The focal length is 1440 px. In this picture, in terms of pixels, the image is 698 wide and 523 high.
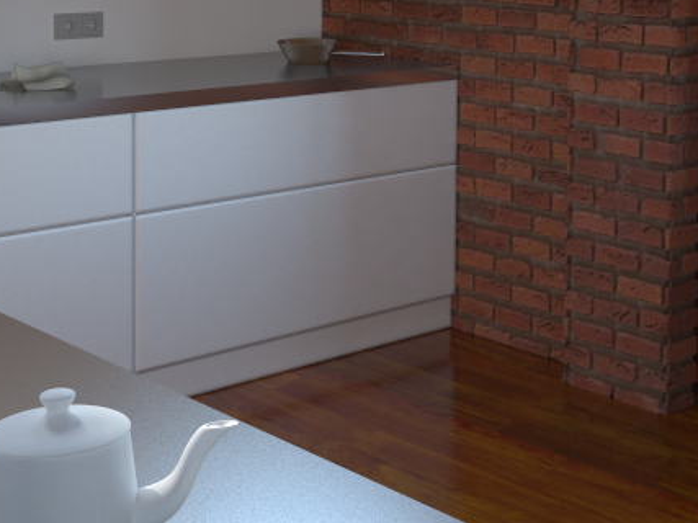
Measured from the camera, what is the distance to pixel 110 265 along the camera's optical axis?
397cm

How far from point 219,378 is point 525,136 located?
3.78 feet

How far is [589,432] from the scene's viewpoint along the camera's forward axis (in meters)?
3.90

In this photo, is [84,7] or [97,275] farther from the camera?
[84,7]

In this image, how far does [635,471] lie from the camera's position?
3.63 meters

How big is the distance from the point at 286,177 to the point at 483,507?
4.09 ft

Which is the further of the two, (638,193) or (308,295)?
(308,295)

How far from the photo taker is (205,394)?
426 centimetres

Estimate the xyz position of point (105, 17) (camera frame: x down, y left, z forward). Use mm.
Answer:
(-770, 770, 4607)

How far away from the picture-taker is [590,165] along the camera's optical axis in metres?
4.06

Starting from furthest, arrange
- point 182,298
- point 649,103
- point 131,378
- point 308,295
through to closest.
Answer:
1. point 308,295
2. point 182,298
3. point 649,103
4. point 131,378

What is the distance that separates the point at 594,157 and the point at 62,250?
145cm

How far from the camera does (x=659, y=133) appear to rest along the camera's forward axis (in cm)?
384

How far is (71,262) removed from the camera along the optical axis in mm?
3901

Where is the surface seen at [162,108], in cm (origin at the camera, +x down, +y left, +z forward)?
(-41, 50, 397)

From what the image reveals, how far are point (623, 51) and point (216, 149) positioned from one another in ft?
3.84

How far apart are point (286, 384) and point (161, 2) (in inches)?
52.1

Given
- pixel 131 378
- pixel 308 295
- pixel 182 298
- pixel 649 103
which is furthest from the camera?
pixel 308 295

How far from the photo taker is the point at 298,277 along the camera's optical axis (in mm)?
4376

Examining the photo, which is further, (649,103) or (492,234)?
(492,234)

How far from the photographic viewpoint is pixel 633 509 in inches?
135

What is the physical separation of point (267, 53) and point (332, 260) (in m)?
0.92

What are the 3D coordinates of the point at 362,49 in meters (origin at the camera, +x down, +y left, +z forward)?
(-0.73, -0.04, 4.99)
